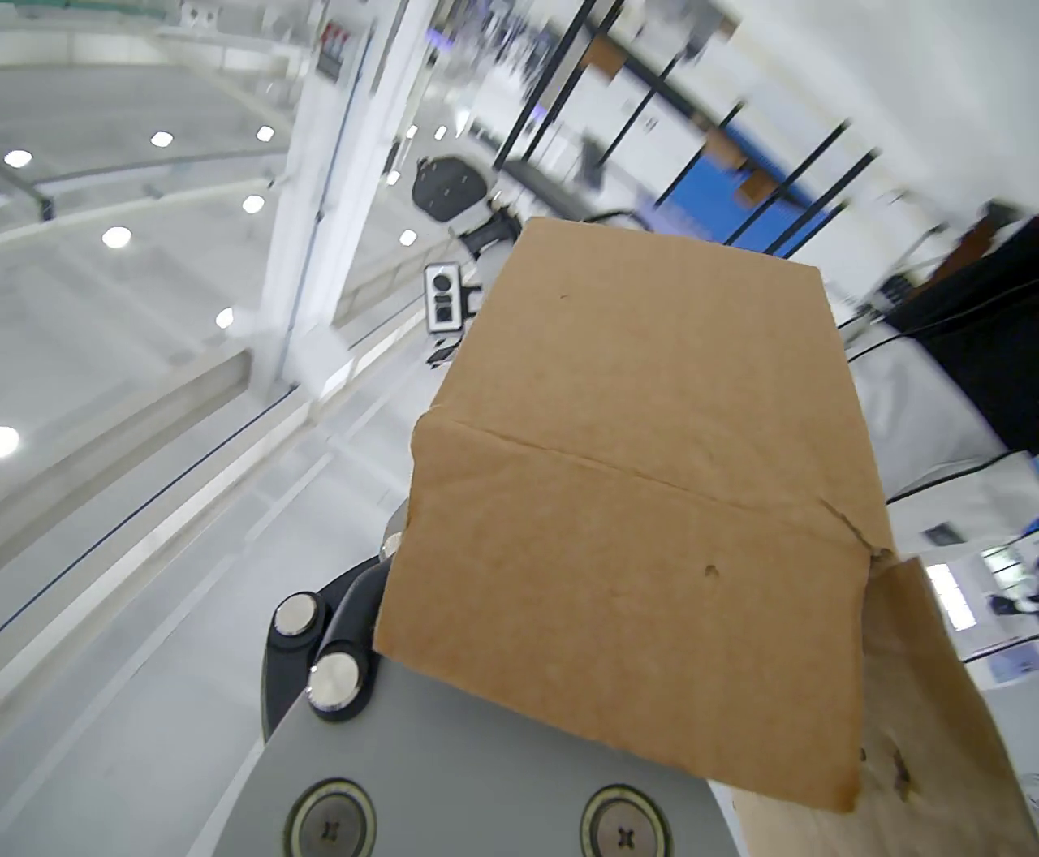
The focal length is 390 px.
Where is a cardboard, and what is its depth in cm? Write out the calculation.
Position in the image: (647, 518)
Endpoints: (415, 459), (890, 549)
Size in the image = √((890 − 415)² + (549 − 459)²) = 483 px
Physical size ≈ 8.2 cm
Distance from the camera = focal length × physical size / size in the image = 390 × 8.2 / 483 = 6.6 cm
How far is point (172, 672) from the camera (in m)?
2.438
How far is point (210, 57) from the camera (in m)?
3.458
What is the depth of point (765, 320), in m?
0.085
